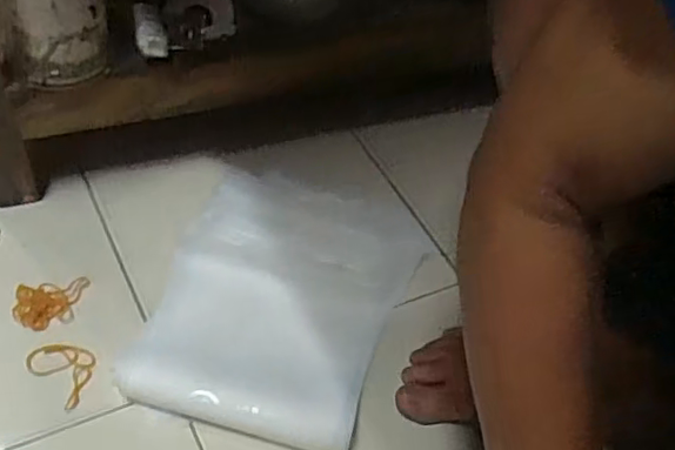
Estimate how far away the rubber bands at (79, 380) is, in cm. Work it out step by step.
Opposite edges: (29, 353), (79, 405)
True size: about 6.3 cm
Size in the image = sqrt((79 - 29)^2 + (405 - 353)^2) = 72 px
Focal length: about 700 px
Depth = focal length * true size / size in the image = 700 * 6.3 / 72 = 61.2 cm
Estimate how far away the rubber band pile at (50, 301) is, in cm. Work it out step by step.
Opposite edges: (14, 295), (88, 287)
True size: about 6.8 cm
Size in the image = sqrt((88 - 14)^2 + (295 - 287)^2) = 74 px
Depth = focal length * true size / size in the image = 700 * 6.8 / 74 = 64.3 cm
